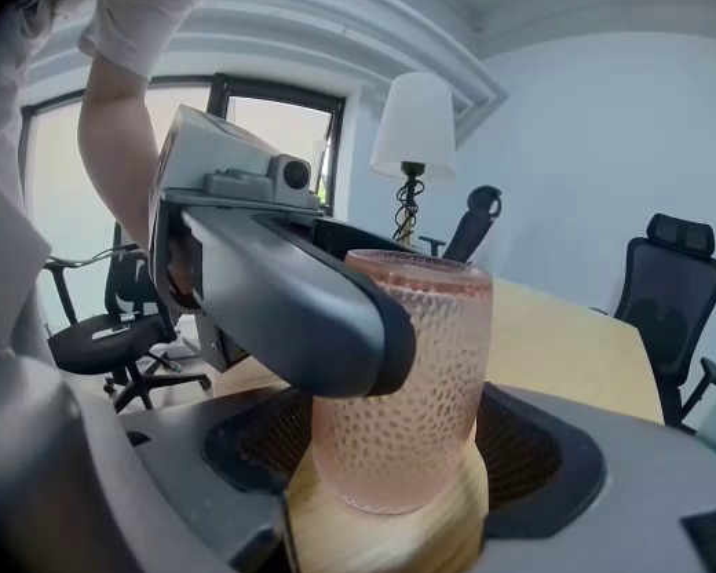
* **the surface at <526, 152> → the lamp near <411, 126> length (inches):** 57.9
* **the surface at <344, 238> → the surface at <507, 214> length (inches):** 63.5
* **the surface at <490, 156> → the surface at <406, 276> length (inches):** 73.2
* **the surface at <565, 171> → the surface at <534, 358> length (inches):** 58.7
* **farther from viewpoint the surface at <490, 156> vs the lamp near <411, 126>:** surface at <490, 156>
